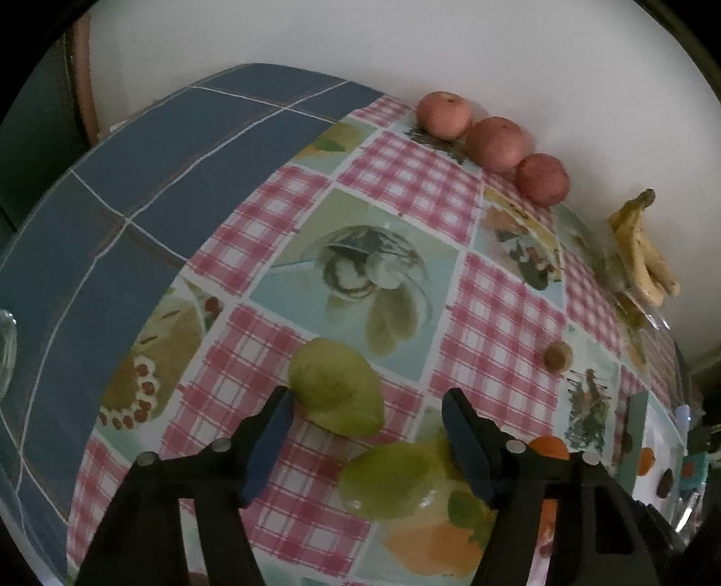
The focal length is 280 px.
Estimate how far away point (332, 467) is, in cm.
13.1
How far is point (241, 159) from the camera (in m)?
0.200
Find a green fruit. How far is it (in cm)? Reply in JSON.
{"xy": [336, 385], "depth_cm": 11.7}
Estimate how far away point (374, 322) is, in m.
0.170
